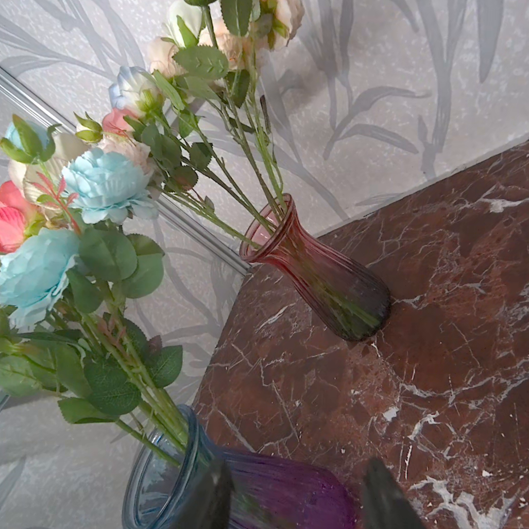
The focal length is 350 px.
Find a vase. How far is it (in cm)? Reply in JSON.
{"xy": [291, 521], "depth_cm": 34.2}
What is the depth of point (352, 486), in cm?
40.8
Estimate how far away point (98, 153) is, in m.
0.258
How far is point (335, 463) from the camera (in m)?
0.442
